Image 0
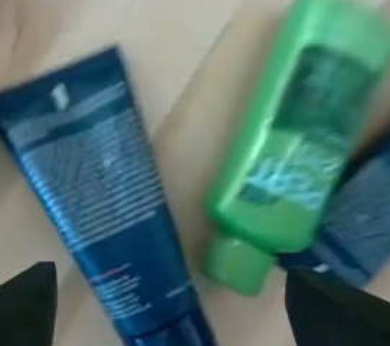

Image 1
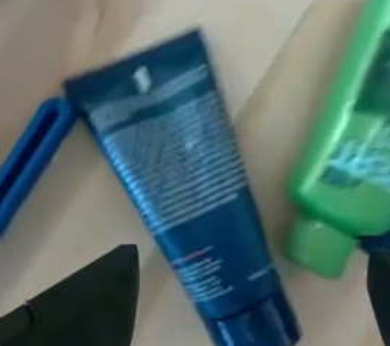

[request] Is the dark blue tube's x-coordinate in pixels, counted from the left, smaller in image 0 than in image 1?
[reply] Yes
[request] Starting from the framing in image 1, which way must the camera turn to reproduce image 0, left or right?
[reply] Right
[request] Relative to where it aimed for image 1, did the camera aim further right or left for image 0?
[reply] Right
